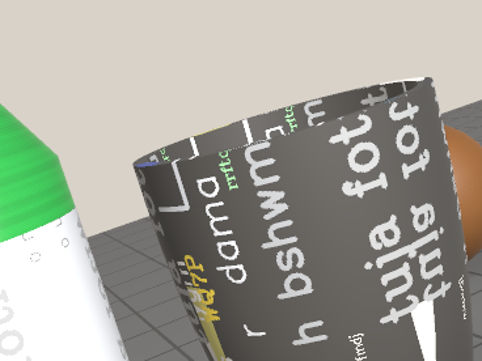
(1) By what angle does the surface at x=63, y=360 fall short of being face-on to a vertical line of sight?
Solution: 90 deg.
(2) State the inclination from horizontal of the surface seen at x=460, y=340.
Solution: 81 deg.
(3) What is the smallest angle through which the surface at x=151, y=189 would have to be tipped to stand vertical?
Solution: 2 deg.
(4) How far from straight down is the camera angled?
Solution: 82 deg.
